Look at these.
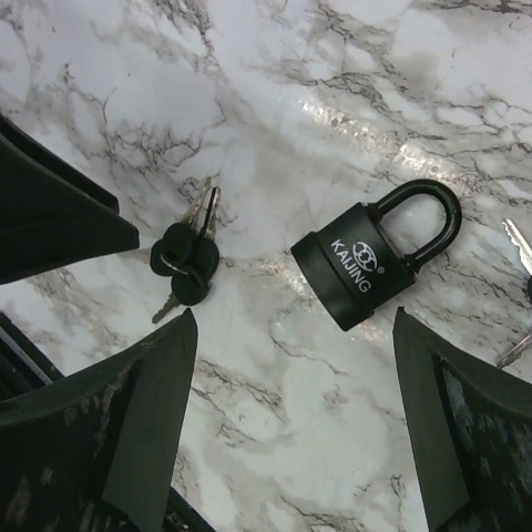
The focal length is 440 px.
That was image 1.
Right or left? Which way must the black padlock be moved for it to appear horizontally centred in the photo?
left

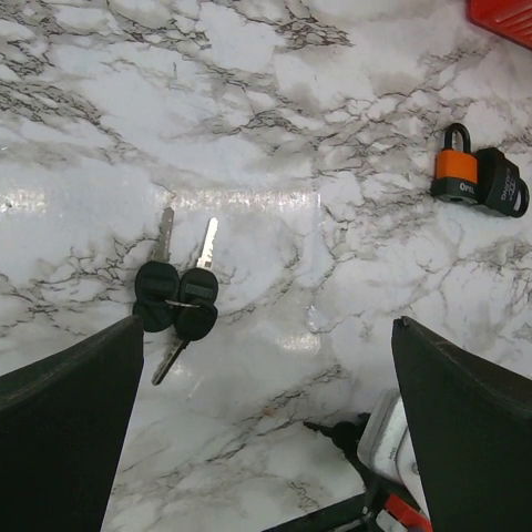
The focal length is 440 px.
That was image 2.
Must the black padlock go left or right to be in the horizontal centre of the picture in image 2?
left

